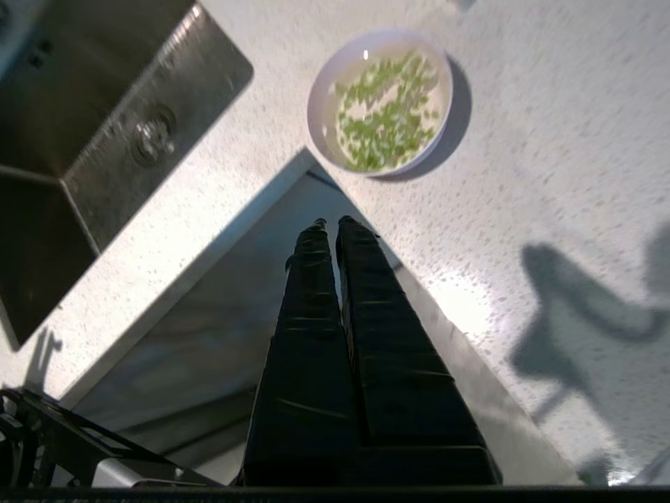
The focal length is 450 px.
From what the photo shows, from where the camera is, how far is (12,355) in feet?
1.949

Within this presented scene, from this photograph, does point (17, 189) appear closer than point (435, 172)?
No

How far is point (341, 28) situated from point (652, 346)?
0.350 metres

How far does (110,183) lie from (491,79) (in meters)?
0.726

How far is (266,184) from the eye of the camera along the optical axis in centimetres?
43.7

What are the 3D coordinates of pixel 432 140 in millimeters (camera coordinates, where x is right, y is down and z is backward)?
(69, -80, -327)

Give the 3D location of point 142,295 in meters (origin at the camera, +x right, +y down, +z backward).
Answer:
(-0.217, 0.050, -0.487)

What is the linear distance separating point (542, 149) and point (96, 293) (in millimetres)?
495

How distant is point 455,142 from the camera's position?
363 millimetres

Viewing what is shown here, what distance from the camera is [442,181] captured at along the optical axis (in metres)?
0.366

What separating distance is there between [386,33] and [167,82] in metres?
0.563

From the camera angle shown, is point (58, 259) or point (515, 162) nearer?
point (515, 162)

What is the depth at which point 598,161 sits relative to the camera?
0.322 meters

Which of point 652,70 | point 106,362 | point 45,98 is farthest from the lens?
point 45,98

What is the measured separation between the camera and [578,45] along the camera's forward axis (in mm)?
332

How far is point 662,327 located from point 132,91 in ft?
2.777

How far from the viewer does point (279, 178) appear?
1.438 ft

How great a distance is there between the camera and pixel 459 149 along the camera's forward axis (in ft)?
1.186

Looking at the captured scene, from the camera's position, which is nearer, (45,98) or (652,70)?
(652,70)

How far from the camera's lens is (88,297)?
52.9cm

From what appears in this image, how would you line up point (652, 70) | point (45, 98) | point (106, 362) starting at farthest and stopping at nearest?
point (45, 98)
point (106, 362)
point (652, 70)

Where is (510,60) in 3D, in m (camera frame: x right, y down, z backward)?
(0.133, -0.145, -0.350)

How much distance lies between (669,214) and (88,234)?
0.882 m
